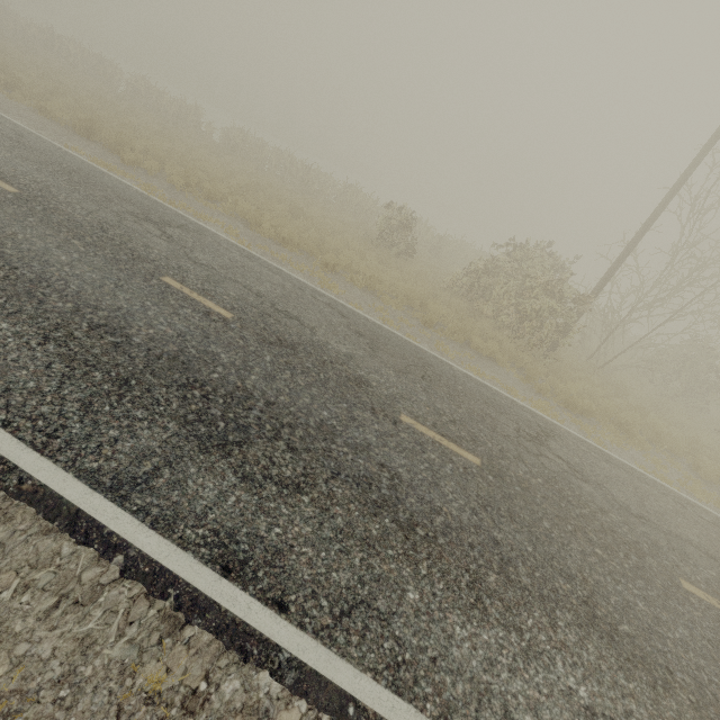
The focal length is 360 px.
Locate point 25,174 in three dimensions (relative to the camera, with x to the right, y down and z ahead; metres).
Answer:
(-7.17, -3.96, 7.71)

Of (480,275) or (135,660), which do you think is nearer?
(135,660)

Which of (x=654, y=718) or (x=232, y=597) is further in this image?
(x=654, y=718)

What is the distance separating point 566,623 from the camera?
4141 mm

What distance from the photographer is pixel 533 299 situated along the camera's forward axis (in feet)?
39.8

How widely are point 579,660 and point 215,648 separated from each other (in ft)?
12.3

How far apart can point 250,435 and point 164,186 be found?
11293mm

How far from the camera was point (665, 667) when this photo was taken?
13.8ft

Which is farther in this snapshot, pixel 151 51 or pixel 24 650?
pixel 151 51

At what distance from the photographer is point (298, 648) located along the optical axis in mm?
2975

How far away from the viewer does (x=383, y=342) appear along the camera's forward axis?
332 inches

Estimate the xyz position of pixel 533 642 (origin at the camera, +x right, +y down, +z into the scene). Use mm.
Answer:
(1836, 2989, 3803)

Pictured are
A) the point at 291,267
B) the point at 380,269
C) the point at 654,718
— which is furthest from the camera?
the point at 380,269

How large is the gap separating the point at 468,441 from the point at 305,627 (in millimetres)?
4125

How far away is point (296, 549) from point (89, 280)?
520cm

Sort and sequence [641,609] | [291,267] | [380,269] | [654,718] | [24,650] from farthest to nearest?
[380,269] > [291,267] > [641,609] > [654,718] > [24,650]

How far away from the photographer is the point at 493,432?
7012 mm

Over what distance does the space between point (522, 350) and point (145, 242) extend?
36.7ft

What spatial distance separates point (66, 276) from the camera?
5.50 meters

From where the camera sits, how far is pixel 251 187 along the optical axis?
51.0 ft

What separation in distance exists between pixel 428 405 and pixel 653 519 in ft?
15.8

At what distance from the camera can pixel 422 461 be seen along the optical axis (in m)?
5.39
